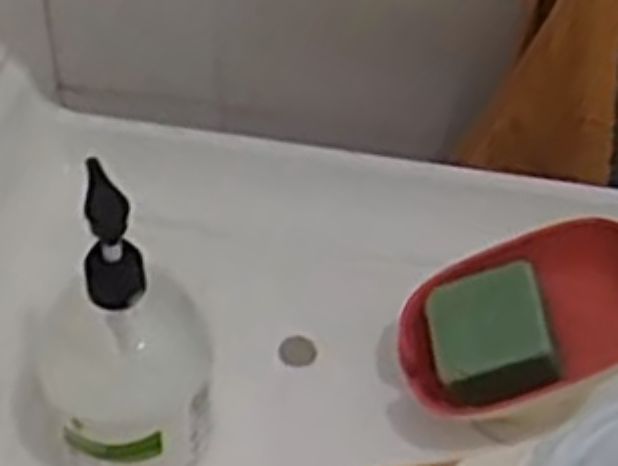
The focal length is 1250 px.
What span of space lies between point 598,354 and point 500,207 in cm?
14.1

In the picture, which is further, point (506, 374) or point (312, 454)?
point (312, 454)

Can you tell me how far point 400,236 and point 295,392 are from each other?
4.47 inches

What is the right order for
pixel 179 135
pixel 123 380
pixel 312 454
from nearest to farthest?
pixel 123 380 → pixel 312 454 → pixel 179 135

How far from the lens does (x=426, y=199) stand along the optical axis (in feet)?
2.39

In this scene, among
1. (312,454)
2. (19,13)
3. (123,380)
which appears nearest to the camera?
(123,380)

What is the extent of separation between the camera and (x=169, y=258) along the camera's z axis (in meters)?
0.73

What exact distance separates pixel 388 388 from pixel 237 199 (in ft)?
0.49

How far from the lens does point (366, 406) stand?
679mm

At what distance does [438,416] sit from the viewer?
63.5 cm

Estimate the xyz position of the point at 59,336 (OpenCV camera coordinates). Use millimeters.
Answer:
(-120, 50, 599)

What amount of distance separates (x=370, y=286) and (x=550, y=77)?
0.17m

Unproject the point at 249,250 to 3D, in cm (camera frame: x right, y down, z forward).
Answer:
(-3.5, 1.0, 72.9)

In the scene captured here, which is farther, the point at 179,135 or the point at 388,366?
the point at 179,135

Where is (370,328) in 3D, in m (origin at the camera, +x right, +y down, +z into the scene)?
(0.034, 0.053, 0.705)

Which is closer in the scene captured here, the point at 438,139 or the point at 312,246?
the point at 312,246

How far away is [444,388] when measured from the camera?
616 mm

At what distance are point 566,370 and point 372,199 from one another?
17.7 centimetres

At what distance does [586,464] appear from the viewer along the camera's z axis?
333 mm

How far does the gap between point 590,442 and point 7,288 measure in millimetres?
448

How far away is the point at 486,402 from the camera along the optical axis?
0.61m

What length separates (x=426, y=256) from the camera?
0.72 metres

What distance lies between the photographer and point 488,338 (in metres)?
0.61
